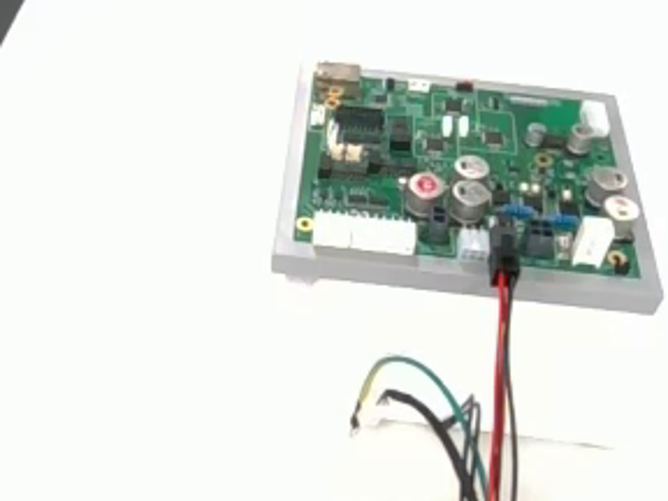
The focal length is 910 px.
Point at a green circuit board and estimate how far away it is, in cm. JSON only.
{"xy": [536, 168], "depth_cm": 50.9}
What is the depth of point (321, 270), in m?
0.456
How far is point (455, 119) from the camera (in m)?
0.534
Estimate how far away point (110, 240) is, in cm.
65.4
